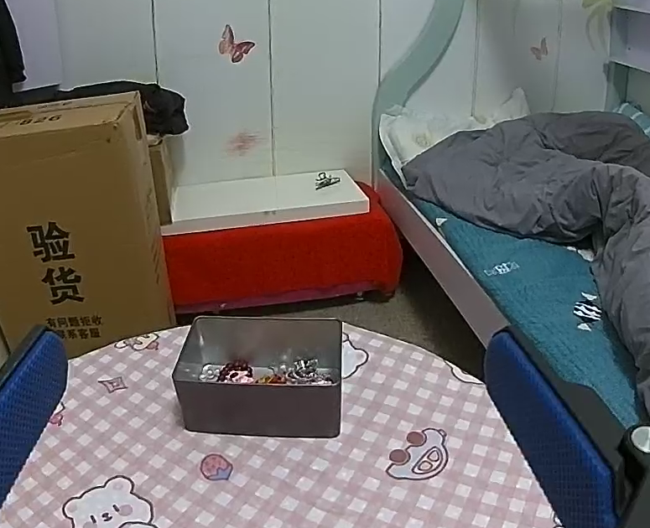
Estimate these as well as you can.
Query: In this picture, how far from the camera is the point at (26, 307)?
Result: The depth is 3.8 feet.
Query: How far into the scene is the point at (263, 111), counting from the camera?
Result: Around 5.8 feet.
Query: Tell me the distance from the viewpoint to the point at (481, 281).
Result: That's 4.0 feet.
Query: What depth would a depth sensor at the camera report for the point at (349, 65)?
Result: Depth: 5.8 feet.
Query: Any idea how far the point at (235, 178) is from the point at (481, 281)?
Result: Somewhere around 3.4 feet.
Query: I'm checking: the point at (366, 236) further than 2 feet from the camera?
Result: yes
Query: How far does the camera sit from the point at (227, 60)?
Result: Roughly 5.4 feet from the viewpoint.
Query: Range to the point at (235, 178)?
Result: The point at (235, 178) sits about 6.1 feet away.
